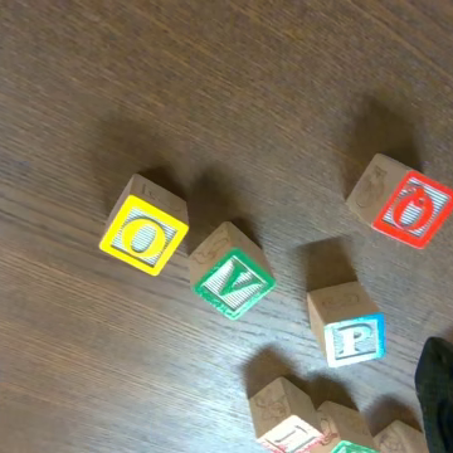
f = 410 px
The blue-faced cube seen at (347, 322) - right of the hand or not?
yes
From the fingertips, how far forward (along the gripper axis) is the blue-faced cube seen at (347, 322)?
92mm along the approach axis.
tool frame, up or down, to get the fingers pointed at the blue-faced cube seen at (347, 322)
Move the gripper down.
